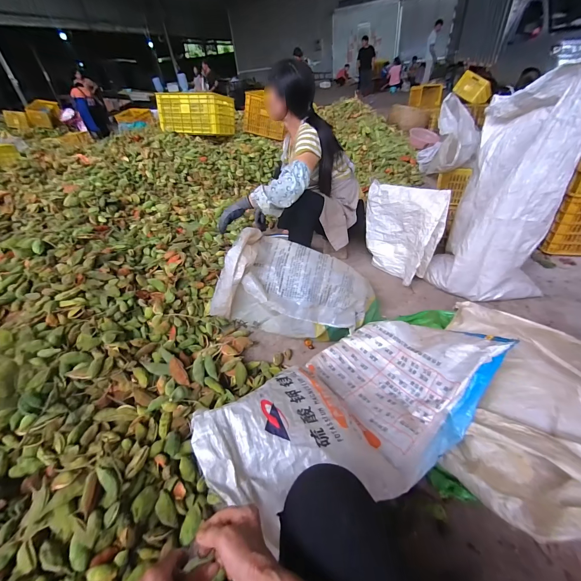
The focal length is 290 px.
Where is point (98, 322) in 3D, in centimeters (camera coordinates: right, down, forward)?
(-74.5, 12.2, 110.7)

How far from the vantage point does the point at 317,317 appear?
1.08 m

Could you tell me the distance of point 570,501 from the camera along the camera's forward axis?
0.64 metres

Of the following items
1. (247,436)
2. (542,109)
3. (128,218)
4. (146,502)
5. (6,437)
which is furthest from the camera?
(128,218)

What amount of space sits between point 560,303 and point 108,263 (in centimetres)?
202.8

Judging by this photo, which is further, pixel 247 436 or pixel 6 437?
pixel 6 437

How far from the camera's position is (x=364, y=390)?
0.88 meters

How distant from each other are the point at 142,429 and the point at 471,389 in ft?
3.04

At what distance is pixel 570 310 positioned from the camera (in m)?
1.21

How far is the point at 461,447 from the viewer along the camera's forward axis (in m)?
0.78

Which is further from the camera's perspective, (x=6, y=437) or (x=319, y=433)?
(x=6, y=437)

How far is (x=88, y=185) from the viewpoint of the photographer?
1.88 m

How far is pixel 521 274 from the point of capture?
1271 millimetres

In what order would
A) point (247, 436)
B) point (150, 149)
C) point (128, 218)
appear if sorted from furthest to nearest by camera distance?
point (150, 149)
point (128, 218)
point (247, 436)

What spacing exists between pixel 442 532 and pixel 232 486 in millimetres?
523

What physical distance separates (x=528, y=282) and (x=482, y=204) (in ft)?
1.37

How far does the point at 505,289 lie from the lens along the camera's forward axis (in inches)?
49.83

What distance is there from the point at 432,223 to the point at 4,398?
5.248 feet

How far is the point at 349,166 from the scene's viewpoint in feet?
4.45

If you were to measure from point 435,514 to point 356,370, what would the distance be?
40.1 centimetres

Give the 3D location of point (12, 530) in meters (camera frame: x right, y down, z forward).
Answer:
(-0.634, 0.548, 0.652)

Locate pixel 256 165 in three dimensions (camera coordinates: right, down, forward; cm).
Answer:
(-31.4, -116.9, 266.6)
